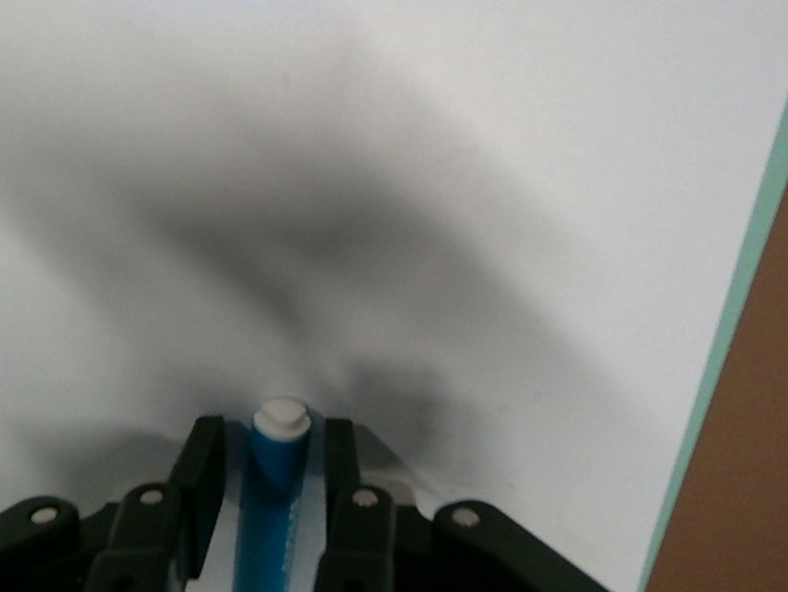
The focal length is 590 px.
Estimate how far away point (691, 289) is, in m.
0.154
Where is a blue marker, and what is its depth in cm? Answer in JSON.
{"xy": [280, 426], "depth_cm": 15.1}
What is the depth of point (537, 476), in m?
0.165
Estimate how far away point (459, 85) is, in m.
0.144
